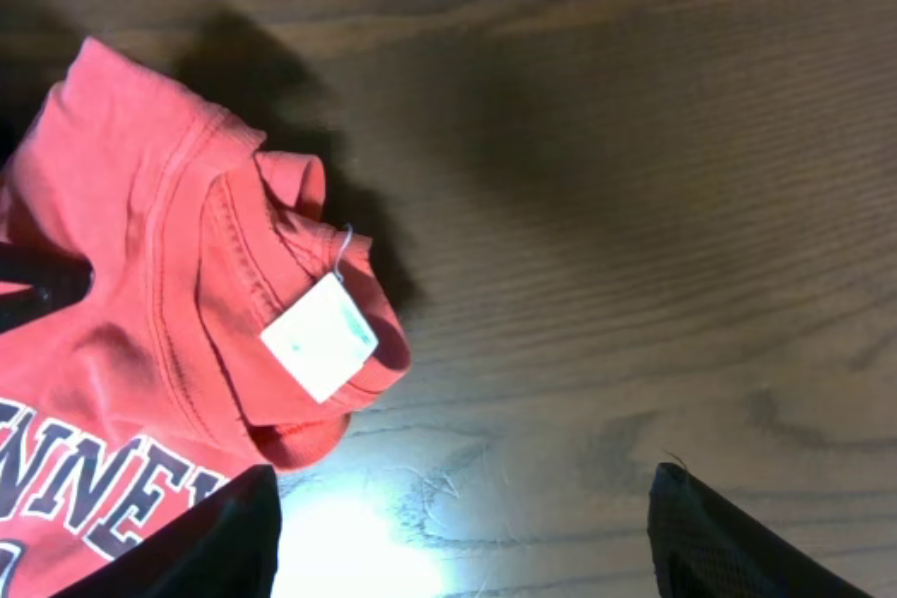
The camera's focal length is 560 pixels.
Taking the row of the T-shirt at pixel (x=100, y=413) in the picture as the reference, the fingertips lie below it.
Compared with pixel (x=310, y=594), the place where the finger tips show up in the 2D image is higher.
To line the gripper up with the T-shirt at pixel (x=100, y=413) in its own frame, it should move 5.1 inches to the left and 1.8 inches down.
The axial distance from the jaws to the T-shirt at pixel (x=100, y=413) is 3.5 inches.
